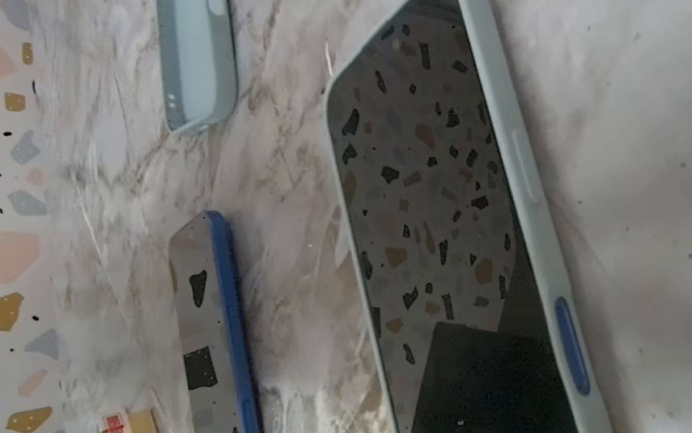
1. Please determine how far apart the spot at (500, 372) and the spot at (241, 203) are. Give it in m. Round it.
Between the spot at (500, 372) and the spot at (241, 203), the distance is 0.18 m.
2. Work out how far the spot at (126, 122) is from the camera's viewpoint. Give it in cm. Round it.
The distance between the lens and the spot at (126, 122) is 44 cm.
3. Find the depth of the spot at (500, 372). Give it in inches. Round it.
The spot at (500, 372) has a depth from the camera of 5 in.
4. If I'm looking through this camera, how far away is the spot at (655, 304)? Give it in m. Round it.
The range from the camera to the spot at (655, 304) is 0.10 m.
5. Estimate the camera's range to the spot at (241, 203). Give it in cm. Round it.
The distance between the lens and the spot at (241, 203) is 28 cm.
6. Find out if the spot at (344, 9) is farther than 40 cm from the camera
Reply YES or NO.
NO
